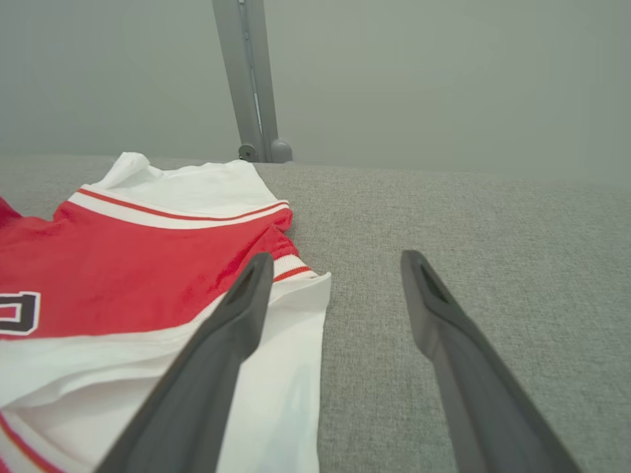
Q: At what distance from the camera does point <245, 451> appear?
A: 5.0 inches
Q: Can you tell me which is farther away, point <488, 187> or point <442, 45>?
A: Point <442, 45>
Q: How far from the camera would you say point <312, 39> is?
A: 18.6 inches
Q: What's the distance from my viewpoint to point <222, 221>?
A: 8.7 inches
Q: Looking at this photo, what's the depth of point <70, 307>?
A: 6.8 inches
